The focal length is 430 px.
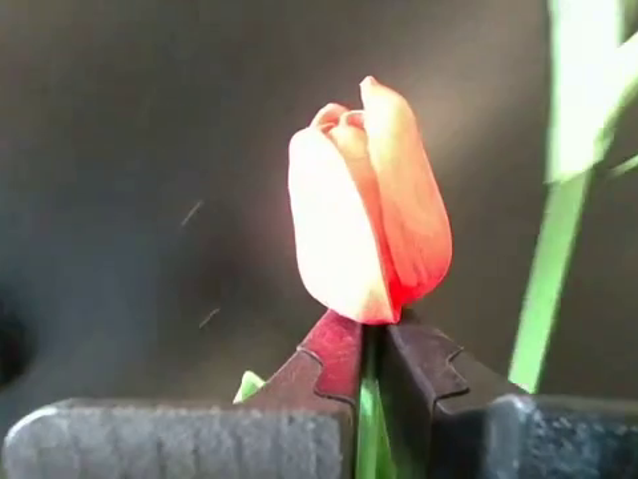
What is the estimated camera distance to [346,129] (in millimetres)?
77

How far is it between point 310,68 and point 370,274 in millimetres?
136

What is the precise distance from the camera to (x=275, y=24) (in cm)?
18.2

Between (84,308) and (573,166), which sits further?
(573,166)

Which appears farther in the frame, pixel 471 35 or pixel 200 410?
pixel 471 35

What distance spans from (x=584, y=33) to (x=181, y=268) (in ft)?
0.699

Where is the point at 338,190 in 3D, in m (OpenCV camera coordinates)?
(0.003, -0.008, 0.074)

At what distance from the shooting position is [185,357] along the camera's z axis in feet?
0.577

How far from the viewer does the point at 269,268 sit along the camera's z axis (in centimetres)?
18.2

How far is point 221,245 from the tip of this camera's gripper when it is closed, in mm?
89

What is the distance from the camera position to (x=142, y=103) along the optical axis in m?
0.172

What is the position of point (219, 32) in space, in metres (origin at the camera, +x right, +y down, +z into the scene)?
(-0.041, -0.085, 0.177)

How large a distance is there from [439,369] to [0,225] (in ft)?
0.558

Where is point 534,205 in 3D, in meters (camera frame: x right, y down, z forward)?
(0.105, -0.016, 0.206)

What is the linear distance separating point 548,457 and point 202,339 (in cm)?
15.8

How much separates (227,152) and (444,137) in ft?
0.320

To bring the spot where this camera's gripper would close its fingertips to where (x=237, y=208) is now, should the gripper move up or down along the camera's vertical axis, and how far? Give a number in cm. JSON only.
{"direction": "up", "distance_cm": 3.3}

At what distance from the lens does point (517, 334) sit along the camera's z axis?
0.673ft

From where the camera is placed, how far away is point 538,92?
20.6 centimetres

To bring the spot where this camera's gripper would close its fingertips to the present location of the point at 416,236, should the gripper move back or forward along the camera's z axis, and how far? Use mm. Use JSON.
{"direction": "back", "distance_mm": 32}

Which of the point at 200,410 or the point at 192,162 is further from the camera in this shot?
the point at 192,162

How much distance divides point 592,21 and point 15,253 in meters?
0.272

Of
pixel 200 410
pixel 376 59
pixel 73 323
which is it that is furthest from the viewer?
pixel 376 59

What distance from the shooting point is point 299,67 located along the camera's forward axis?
18.4cm

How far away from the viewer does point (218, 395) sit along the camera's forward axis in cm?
17.8

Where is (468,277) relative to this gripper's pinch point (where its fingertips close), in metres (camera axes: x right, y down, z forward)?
(0.057, -0.002, 0.091)

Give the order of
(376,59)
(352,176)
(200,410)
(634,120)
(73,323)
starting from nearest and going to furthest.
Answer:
(200,410) < (352,176) < (73,323) < (376,59) < (634,120)
